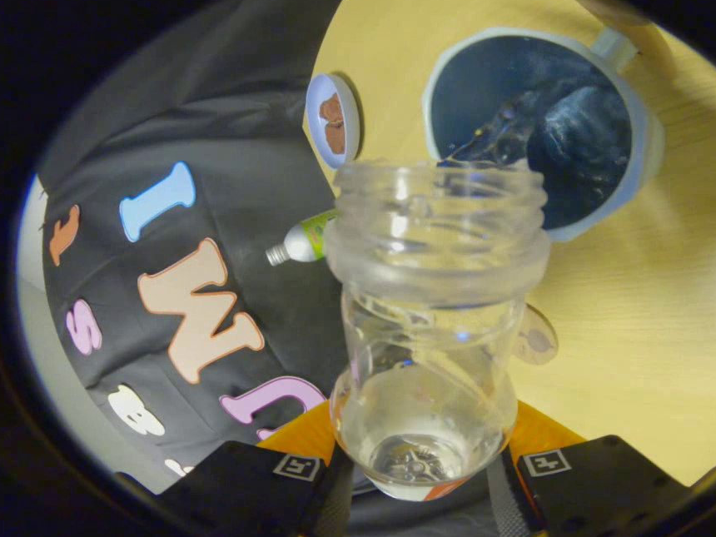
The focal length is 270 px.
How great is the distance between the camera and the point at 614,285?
13.5cm

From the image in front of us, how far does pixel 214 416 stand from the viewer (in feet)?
2.085

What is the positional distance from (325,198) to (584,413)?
29.80 inches

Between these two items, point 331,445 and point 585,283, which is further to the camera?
point 585,283

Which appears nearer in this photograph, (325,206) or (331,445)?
(331,445)

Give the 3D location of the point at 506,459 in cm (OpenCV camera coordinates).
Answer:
(4.6, 7.7, 6.1)

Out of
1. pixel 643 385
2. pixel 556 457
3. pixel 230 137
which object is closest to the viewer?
pixel 556 457

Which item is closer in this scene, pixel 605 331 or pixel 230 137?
pixel 605 331

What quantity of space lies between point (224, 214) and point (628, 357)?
0.854m

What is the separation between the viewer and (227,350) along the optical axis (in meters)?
0.661

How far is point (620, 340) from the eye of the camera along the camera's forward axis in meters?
0.140

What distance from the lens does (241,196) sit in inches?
26.98

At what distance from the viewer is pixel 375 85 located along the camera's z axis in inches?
10.41

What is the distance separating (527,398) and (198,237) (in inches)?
33.58

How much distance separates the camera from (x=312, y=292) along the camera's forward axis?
0.706 m

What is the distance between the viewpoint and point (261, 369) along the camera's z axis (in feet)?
2.205

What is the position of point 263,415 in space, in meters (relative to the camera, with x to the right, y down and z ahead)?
(-0.311, 0.478, 0.662)

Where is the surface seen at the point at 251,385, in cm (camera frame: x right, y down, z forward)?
(-32.0, 35.8, 66.4)

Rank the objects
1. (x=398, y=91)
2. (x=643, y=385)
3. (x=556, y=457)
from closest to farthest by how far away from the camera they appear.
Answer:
1. (x=556, y=457)
2. (x=643, y=385)
3. (x=398, y=91)

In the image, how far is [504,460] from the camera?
6.1 cm

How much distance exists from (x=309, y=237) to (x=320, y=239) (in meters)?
0.015

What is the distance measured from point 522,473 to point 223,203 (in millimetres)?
813

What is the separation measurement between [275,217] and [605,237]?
0.702m
